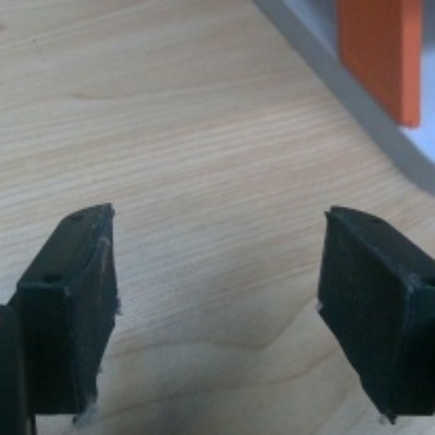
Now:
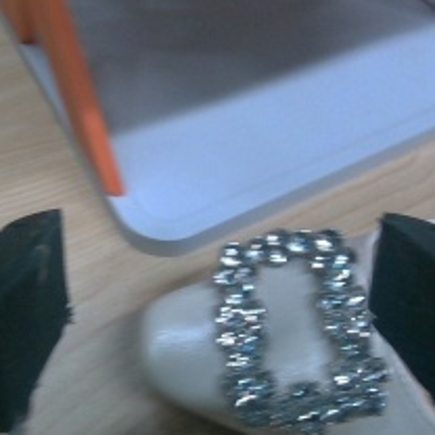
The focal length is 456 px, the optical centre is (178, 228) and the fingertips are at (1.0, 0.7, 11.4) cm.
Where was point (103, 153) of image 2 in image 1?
[413, 73]
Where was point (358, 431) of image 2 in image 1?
out of view
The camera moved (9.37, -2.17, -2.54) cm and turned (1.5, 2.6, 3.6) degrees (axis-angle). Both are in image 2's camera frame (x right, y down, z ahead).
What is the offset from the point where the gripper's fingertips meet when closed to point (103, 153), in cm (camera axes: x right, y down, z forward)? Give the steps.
In image 1: (413, 73)
Lens distortion: small
With the camera's turn undone = (413, 73) rotated by (-1.5, -2.6, -3.6) degrees = (376, 76)
Shift in x = 376 - 103 = 273 px
Pixels from centre = 376 - 178 = 198 px
Depth = (focal length * move right - pixels from centre * move ahead) / shift = (456 * 9.37 - 198 * (-2.54)) / 273 = (4272.72 - (-502.92)) / 273 = 4775.64 / 273 = 17.5 cm
Right of the camera = (x - centre x) * depth / focal length = (103 - 178) * 17.5 / 456 = -2.9 cm
Down from the camera = (y - centre y) * depth / focal length = (153 - 228) * 17.5 / 456 = -2.9 cm
From the fingertips = (right, down, depth) - fingertips = (-2.9, -2.9, 17.5) - (1.0, 0.7, 11.4) = (-3.9, -3.6, 6.1) cm
Between the fingers? no
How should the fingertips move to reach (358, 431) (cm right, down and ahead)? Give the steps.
In image 1: out of view, so can't triangulate
Depth by eye: about 12.8 cm
Right of the camera = (x - centre x) * depth / focal length = (358 - 178) * 12.8 / 456 = 5.1 cm
Down from the camera = (y - centre y) * depth / focal length = (431 - 228) * 12.8 / 456 = 5.7 cm
From the fingertips = (right, down, depth) - fingertips = (5.1, 5.7, 12.8) - (1.0, 0.7, 11.4) = (4.1, 5.0, 1.4) cm
Between the fingers? no
